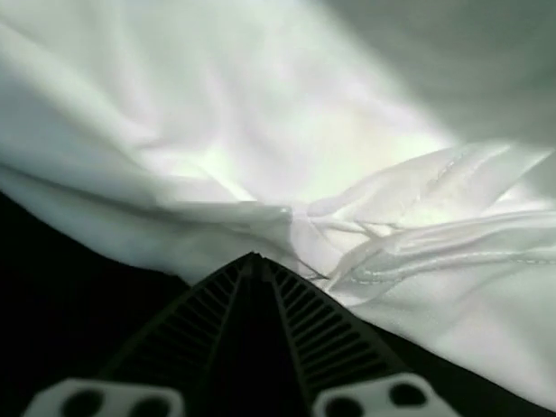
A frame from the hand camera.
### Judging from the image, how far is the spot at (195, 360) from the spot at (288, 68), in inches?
3.5 in

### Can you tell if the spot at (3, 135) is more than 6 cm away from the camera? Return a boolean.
true

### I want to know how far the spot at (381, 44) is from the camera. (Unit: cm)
12.5 cm

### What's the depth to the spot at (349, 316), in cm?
10.3 cm

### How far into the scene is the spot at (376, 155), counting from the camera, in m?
0.138 m

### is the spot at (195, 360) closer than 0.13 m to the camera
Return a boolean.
true

